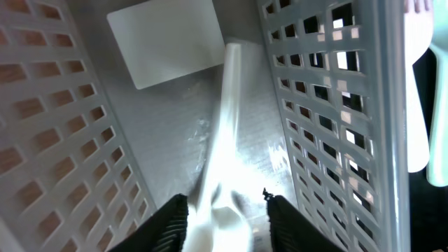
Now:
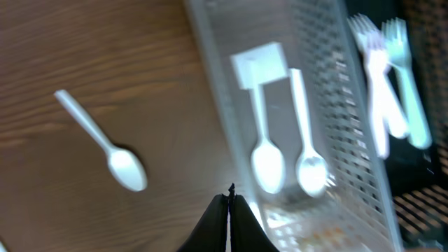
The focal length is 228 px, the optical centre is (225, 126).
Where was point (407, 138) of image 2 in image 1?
[426, 172]
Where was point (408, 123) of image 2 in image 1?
[432, 151]
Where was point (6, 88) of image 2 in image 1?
out of view
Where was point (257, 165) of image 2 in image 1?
hidden
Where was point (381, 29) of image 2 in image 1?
out of view
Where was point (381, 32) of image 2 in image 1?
out of view
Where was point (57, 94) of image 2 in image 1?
out of view
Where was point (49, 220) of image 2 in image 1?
out of view
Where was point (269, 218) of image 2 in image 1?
out of view
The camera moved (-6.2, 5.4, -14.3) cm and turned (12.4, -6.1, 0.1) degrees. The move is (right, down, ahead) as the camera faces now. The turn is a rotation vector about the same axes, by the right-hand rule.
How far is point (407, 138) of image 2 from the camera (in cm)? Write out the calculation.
Match in image 1: (426, 172)
Lens distortion: small
Corrected for the turn = (426, 172) rotated by (-12.4, 6.1, -0.1) degrees = (493, 235)
Disparity in y = 235 - 138 = 97 px
Pixels from centre = 235 - 126 = 109 px
Depth = (focal length * move down - pixels from centre * move ahead) / disparity = (228 * 5.4 - 109 * (-14.3)) / 97 = (1231.2 - (-1558.7)) / 97 = 2789.9 / 97 = 28.8 cm
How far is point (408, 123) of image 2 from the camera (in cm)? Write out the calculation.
Match in image 1: (432, 151)
Lens distortion: small
Corrected for the turn = (432, 151) rotated by (-12.4, 6.1, -0.1) degrees = (495, 209)
Disparity in x = 495 - 408 = 87 px
Pixels from centre = 495 - 225 = 270 px
Depth = (focal length * move right - pixels from centre * move ahead) / disparity = (228 * (-6.2) - 270 * (-14.3)) / 87 = (-1413.6 - (-3861)) / 87 = 2447.4 / 87 = 28.1 cm
